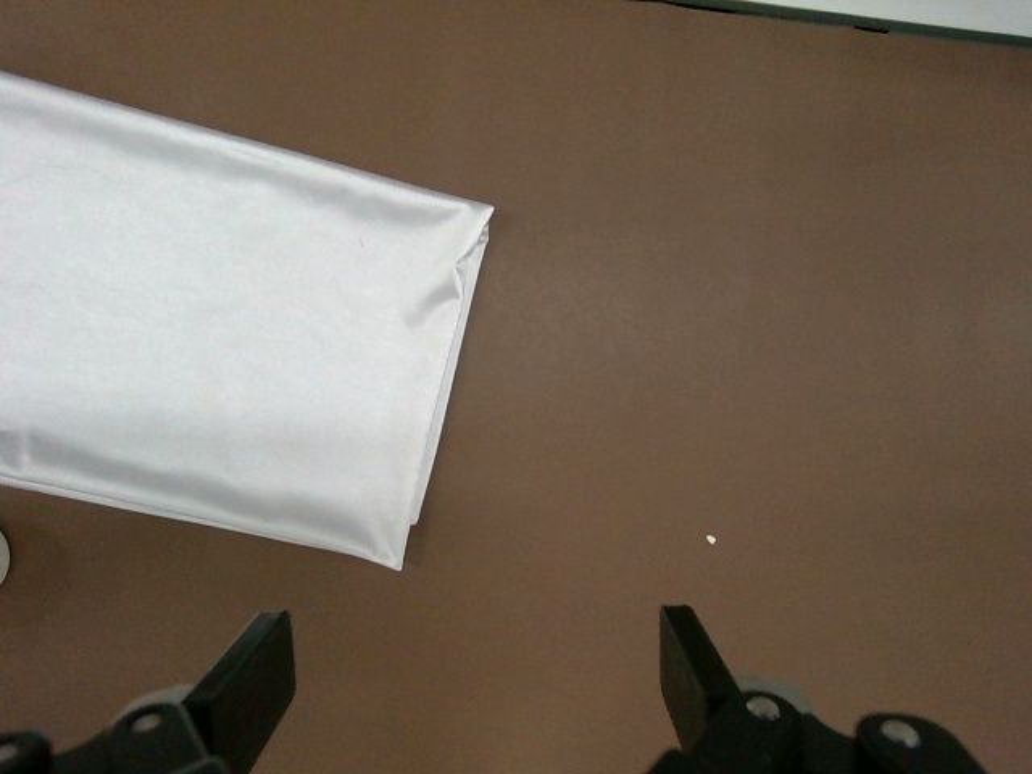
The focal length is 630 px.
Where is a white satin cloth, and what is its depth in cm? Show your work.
Position in the image: (234, 313)
Opposite edges: (157, 514), (247, 141)
Size in pixels = sqrt((247 - 157)^2 + (514 - 141)^2) = 384 px
True size: about 34.8 cm
Distance = focal length * true size / size in pixels = 630 * 34.8 / 384 = 57.1 cm
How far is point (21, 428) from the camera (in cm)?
54.8
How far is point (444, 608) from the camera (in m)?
0.600
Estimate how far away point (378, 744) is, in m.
0.599
